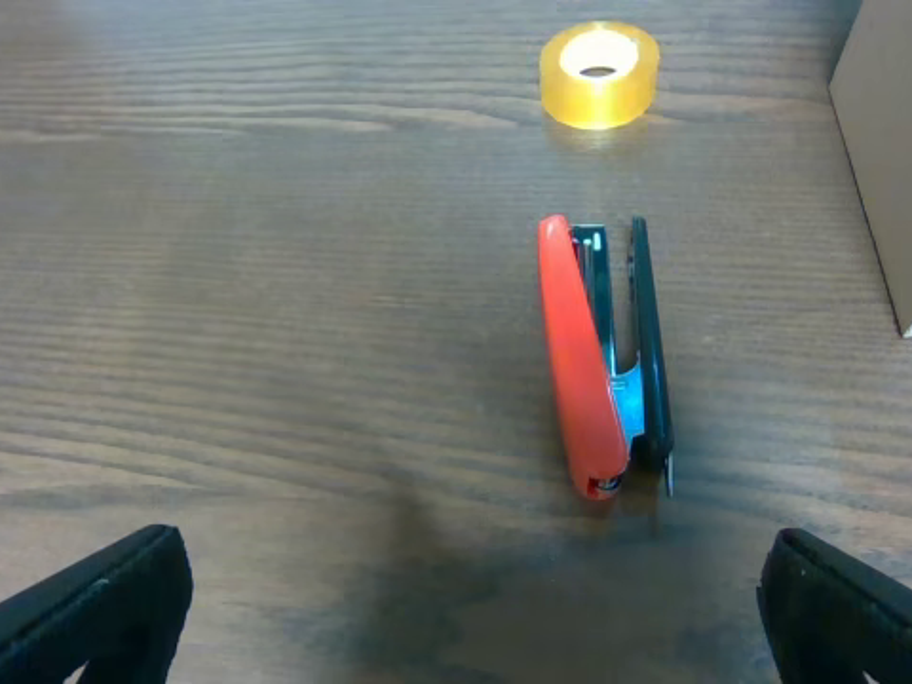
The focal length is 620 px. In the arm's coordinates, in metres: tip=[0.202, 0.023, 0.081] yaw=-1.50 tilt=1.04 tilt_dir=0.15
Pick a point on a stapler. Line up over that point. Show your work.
Stapler: pixel (614, 420)
Going straight down, the gripper lands at: (504, 642)
Error right in the image ≈ 0.034 m
Error up in the image ≈ 0.055 m
Image right, in the arm's axes = (cos(yaw), sin(yaw)) = (cos(-1.50), sin(-1.50)) = (0.071, -0.997)
Image up, in the arm's axes = (-sin(yaw), cos(yaw)) = (0.997, 0.071)
Move = error right × image right + error up × image up = 0.034 × (0.071, -0.997) + 0.055 × (0.997, 0.071) = (0.057, -0.030) m
Goal = tip + move = (0.202, 0.023) + (0.057, -0.030) = (0.259, -0.007) m
Distance to move = √(0.057² + (-0.030)²) = 0.064 m
Lined up before moving (within 0.02 m)? 0.064 ≥ 0.02, so no
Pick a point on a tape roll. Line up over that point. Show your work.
Tape roll: pixel (603, 56)
Going straight down, the gripper lands at: (504, 642)
Error right in the image ≈ 0.050 m
Error up in the image ≈ 0.236 m
Image right, in the arm's axes = (cos(yaw), sin(yaw)) = (cos(-1.50), sin(-1.50)) = (0.071, -0.997)
Image up, in the arm's axes = (-sin(yaw), cos(yaw)) = (0.997, 0.071)
Move = error right × image right + error up × image up = 0.050 × (0.071, -0.997) + 0.236 × (0.997, 0.071) = (0.239, -0.033) m
Goal = tip + move = (0.202, 0.023) + (0.239, -0.033) = (0.441, -0.010) m
Distance to move = √(0.239² + (-0.033)²) = 0.241 m
Lined up before moving (within 0.02 m)? 0.241 ≥ 0.02, so no
